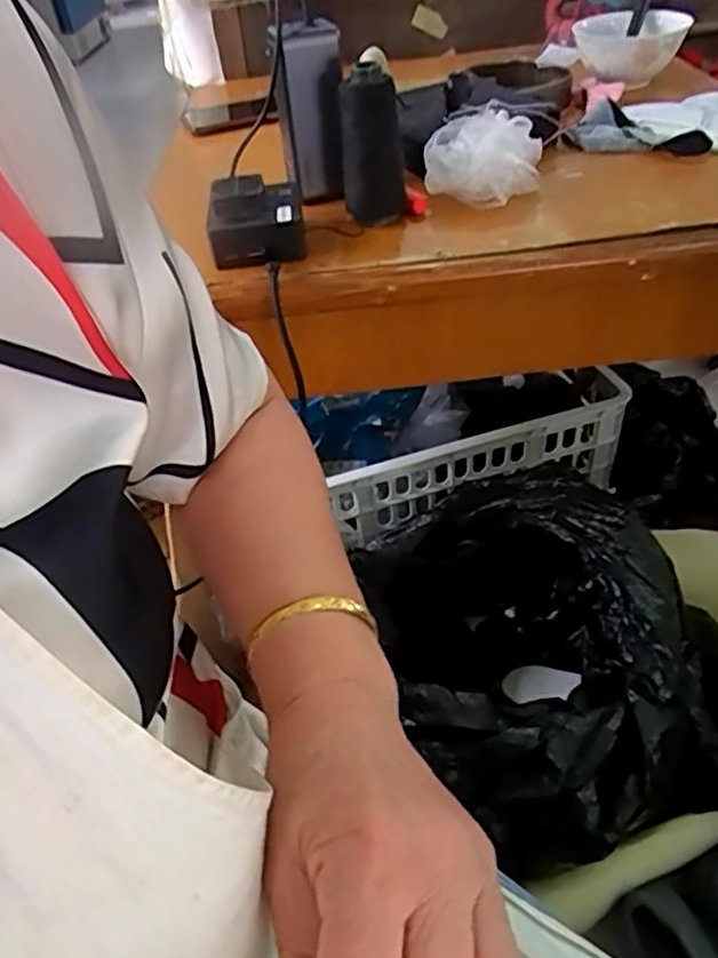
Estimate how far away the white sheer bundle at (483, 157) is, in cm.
60.1
